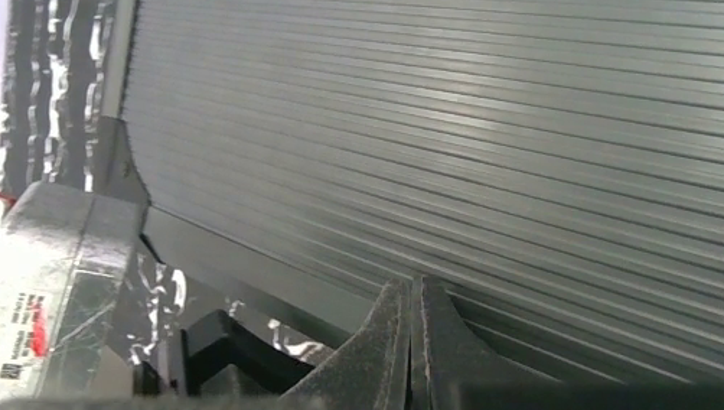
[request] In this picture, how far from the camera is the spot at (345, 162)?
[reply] 16.9 cm
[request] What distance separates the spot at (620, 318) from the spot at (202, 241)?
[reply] 15.0 cm
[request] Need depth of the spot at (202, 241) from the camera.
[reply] 21.9 cm
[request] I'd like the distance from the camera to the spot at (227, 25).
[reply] 21.9 cm
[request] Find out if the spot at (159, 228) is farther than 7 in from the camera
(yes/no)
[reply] Yes
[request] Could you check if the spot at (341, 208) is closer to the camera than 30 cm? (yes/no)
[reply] Yes
